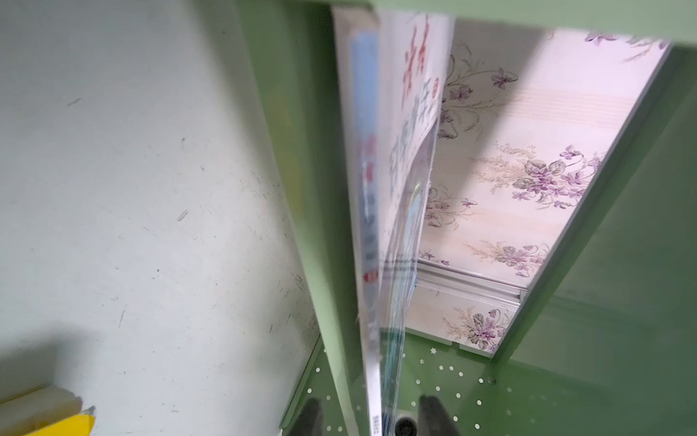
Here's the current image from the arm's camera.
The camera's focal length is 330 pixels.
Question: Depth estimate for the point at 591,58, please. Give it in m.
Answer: ~0.280 meters

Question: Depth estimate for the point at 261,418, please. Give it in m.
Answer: ~0.385 meters

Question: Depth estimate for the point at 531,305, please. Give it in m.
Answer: ~0.361 meters

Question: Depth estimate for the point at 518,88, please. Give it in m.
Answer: ~0.329 meters

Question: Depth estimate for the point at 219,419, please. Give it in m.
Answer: ~0.304 meters

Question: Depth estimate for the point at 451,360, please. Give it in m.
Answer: ~0.498 meters

